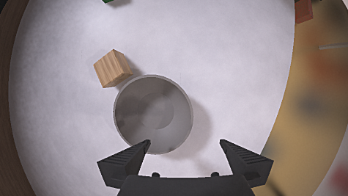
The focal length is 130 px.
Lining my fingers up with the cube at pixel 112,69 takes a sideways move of 3.5 inches left.
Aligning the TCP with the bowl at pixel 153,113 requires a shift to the left.
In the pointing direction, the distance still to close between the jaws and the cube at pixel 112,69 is 0.8 inches.
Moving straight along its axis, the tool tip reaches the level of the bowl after 2.2 inches.
